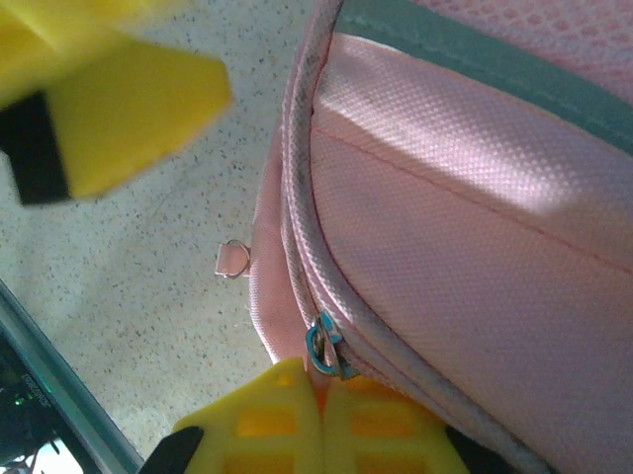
1. Need the closer of the point at column 126, row 297 and the point at column 45, row 130 to the camera.
the point at column 45, row 130
2. Let me know the depth of the point at column 265, row 143. (Unit: inches) A rough figure will do.
roughly 9 inches
3. In this picture, how far from the camera is the point at column 410, row 218 in inches? A rough figure will do.
roughly 3 inches
4. does the point at column 187, row 30 sit closer to the lens than the point at column 53, row 451 does
Write 1 for yes and 0 for no.
1
5. Depth estimate for the point at column 246, row 129, please. (Unit: inches) A rough figure will do.
roughly 9 inches
6. How far is it from the point at column 265, row 143 over to the point at column 410, row 218 in inches? A rough figure will do.
roughly 7 inches
7. Estimate the real-world distance between the point at column 187, row 30 and the point at column 53, row 451. (Unit: inches) A rough figure will do.
roughly 15 inches
